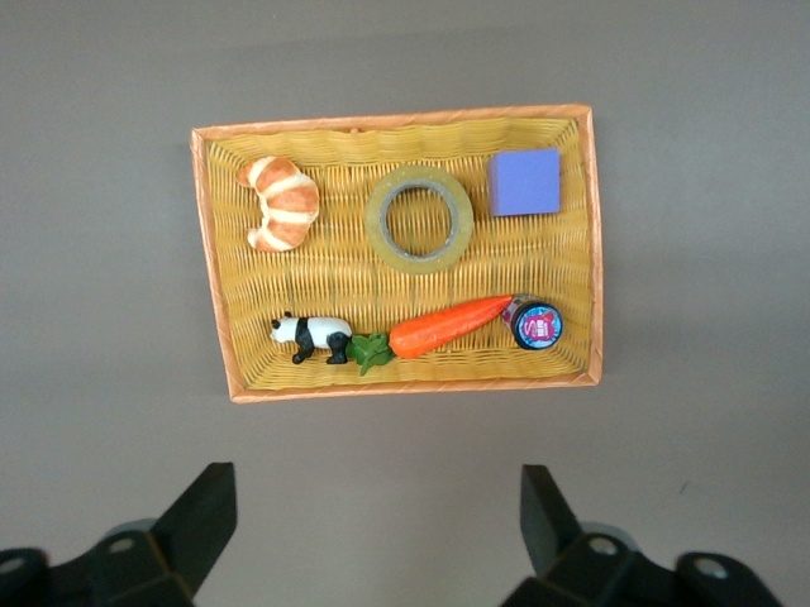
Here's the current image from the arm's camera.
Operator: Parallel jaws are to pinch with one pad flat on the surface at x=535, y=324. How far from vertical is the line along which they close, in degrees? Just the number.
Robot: 5
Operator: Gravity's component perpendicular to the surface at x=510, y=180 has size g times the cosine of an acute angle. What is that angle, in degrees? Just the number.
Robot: 2
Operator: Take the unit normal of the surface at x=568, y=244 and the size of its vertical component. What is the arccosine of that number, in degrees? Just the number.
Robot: 64
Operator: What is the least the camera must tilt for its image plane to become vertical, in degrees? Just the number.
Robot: 82
